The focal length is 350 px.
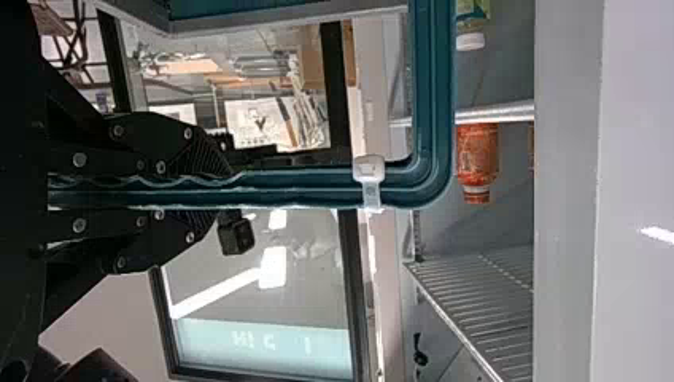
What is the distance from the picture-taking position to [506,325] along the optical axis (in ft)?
1.570

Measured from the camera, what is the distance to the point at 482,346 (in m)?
0.426

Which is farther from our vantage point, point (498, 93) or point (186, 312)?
point (186, 312)

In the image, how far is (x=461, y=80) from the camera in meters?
0.674

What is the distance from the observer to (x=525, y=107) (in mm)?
248

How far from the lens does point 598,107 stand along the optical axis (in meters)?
0.154

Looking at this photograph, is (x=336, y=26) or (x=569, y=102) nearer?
(x=569, y=102)

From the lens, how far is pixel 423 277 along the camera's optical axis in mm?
642

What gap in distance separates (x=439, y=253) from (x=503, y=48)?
1.404 feet

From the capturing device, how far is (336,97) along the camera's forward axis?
661 mm

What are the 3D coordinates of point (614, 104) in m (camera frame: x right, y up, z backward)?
(0.124, 0.038, -0.153)

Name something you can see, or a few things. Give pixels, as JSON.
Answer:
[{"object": "basket handle", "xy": [433, 78]}]

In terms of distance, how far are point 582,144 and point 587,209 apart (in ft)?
0.104

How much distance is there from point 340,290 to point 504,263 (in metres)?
0.344

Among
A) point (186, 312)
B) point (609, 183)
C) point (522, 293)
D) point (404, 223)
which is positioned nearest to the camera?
point (609, 183)

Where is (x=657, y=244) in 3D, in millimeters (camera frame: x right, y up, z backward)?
(154, -26, -164)

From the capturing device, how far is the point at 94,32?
2.574 metres

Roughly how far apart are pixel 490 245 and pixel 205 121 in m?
0.691
